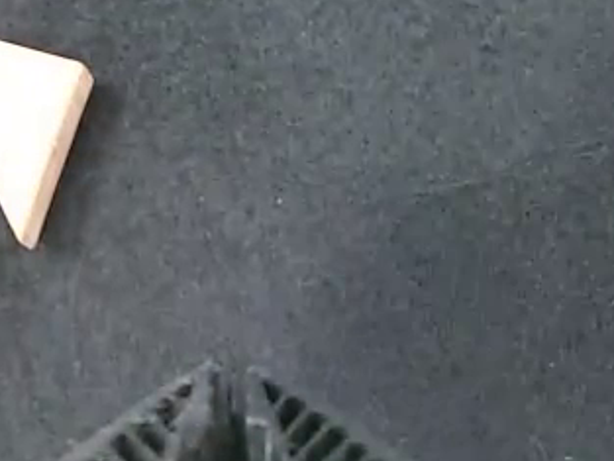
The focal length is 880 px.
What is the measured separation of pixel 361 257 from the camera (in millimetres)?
162

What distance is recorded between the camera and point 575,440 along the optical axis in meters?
0.153

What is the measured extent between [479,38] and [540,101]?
0.65 inches

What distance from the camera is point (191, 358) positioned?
0.162 meters

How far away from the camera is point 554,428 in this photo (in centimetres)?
15.3

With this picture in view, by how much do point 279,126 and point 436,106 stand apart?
3.0 cm

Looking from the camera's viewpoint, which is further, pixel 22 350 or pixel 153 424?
pixel 22 350

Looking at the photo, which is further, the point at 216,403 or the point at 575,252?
the point at 575,252

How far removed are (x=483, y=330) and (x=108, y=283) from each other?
7.0cm

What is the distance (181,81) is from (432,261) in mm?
59

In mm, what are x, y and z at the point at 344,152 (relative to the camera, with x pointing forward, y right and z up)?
(166, 7, 15)

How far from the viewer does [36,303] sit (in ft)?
0.548

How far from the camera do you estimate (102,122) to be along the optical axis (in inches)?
6.79

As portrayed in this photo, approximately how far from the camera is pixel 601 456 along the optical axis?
152 mm

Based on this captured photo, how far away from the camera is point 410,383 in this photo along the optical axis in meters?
0.157

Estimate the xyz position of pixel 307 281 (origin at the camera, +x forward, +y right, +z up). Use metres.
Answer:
(0.163, 0.000, -0.009)

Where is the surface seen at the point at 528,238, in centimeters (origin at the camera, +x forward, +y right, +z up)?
(16.0, 4.0, -0.1)

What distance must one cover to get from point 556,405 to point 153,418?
2.96 inches

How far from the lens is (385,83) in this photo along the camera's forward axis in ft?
0.551

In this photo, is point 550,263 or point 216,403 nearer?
point 216,403

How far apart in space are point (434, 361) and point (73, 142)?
80mm
